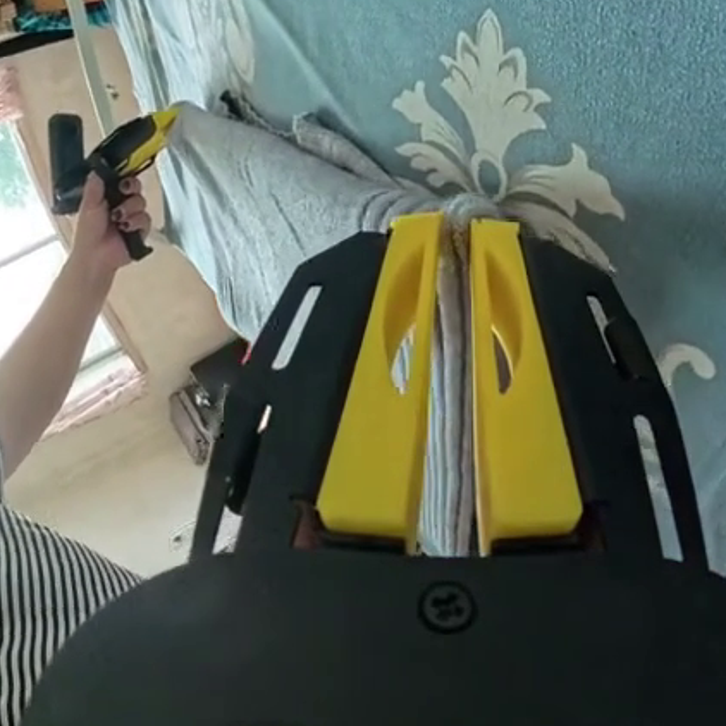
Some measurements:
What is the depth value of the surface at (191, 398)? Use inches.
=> 187.2 inches
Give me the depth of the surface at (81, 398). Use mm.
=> 4319 millimeters
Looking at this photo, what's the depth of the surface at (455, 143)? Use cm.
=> 21.4 centimeters
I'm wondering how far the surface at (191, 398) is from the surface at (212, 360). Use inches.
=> 17.8 inches
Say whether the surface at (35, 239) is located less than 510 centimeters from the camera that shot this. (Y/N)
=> Y
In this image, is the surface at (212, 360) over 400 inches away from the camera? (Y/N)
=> N
